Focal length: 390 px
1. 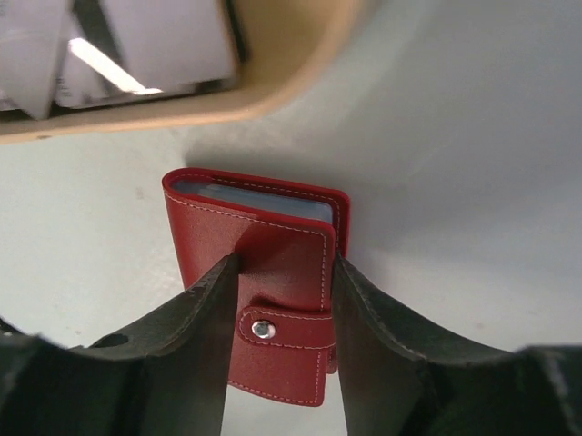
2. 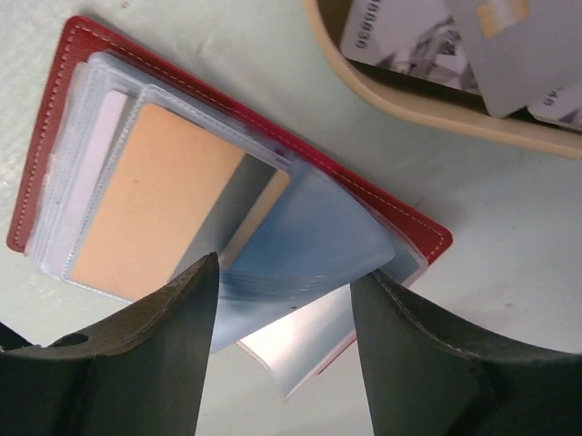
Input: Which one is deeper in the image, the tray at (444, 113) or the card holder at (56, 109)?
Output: the card holder
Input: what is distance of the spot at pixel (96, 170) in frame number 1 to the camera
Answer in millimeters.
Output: 184 millimeters
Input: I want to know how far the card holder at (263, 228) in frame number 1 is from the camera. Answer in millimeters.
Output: 140 millimeters
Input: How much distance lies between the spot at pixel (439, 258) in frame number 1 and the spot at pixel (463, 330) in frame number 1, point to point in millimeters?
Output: 38 millimeters
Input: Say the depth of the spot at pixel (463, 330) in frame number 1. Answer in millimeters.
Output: 164 millimeters
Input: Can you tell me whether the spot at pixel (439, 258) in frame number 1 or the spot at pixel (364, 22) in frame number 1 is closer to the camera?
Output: the spot at pixel (364, 22) in frame number 1
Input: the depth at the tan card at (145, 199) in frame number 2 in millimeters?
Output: 139 millimeters
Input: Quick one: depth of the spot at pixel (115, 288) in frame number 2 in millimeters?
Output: 162 millimeters
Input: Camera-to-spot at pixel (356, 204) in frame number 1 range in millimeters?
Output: 149 millimeters
